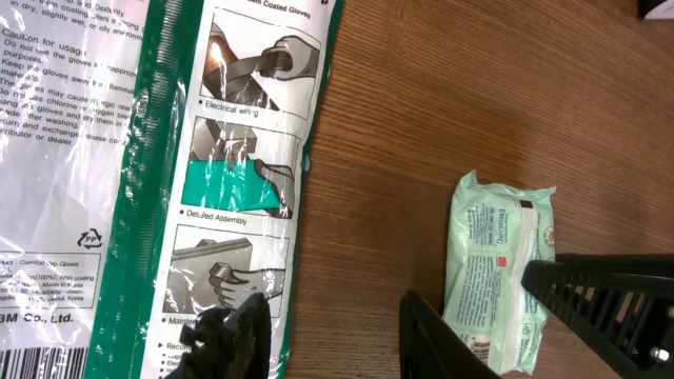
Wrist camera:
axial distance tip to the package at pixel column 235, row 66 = 3 in
